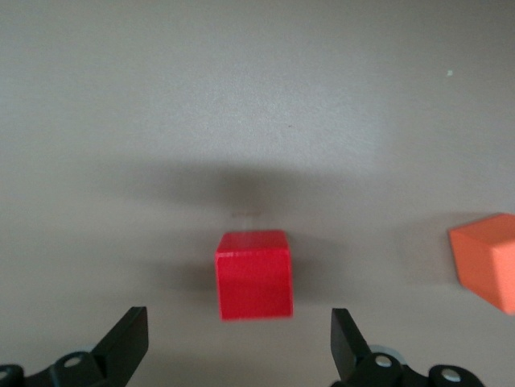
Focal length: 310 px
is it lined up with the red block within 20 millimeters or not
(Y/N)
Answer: Y
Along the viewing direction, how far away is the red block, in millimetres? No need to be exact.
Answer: approx. 211 millimeters
